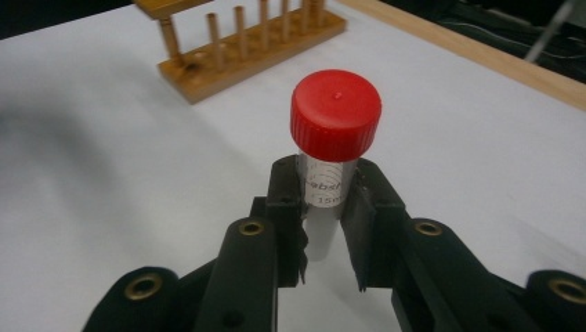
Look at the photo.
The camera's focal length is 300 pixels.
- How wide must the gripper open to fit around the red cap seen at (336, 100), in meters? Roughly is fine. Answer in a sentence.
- A gripper closing on the red cap seen at (336, 100) needs an opening of about 0.02 meters.
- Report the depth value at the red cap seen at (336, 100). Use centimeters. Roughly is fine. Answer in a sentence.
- In this image, the depth of the red cap seen at (336, 100) is roughly 6 centimeters.
